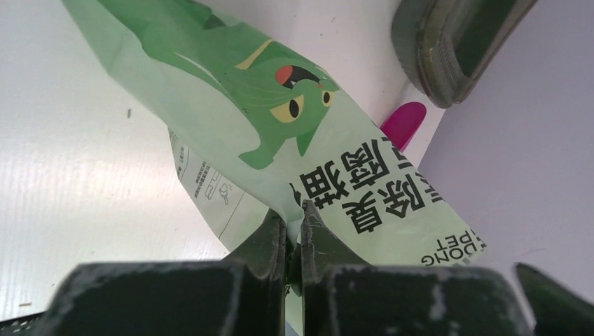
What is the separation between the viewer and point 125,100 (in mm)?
263

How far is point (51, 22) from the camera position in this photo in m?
0.211

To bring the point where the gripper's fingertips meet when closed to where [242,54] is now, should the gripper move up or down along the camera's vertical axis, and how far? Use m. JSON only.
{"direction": "up", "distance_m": 0.105}

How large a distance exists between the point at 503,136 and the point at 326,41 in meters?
0.571

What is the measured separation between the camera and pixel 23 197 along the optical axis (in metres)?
0.243

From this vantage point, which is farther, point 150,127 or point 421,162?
point 421,162

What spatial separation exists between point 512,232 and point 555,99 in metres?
0.314

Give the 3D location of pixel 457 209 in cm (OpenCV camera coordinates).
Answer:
(41.2, 10.5, 77.9)

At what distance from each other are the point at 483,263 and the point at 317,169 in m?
0.722

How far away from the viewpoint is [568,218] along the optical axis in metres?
0.633

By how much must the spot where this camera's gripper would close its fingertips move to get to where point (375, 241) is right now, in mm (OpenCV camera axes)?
(52, 30, 46)

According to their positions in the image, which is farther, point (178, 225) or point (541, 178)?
point (541, 178)

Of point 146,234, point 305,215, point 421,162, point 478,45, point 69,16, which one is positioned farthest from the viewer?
point 421,162

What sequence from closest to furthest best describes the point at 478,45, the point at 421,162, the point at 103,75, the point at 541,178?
the point at 103,75 < the point at 478,45 < the point at 541,178 < the point at 421,162

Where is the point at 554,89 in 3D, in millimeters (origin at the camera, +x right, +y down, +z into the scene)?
(567, -176, 660)

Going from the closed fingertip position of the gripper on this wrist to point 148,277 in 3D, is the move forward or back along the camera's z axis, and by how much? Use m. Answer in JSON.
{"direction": "back", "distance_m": 0.116}

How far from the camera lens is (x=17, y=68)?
0.210 metres

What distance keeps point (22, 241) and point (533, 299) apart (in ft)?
1.359

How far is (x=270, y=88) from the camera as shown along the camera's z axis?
219 mm

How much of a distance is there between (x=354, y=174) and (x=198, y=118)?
0.349 ft

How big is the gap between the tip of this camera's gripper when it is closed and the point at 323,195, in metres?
0.059

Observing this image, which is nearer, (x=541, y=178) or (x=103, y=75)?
(x=103, y=75)

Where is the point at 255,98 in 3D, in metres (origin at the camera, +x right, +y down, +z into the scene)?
(-0.030, -0.050, 0.212)

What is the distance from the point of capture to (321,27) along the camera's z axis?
0.375 meters

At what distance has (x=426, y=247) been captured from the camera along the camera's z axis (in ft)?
0.620

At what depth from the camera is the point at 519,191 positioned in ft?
2.273

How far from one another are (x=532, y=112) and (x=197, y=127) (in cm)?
80.1
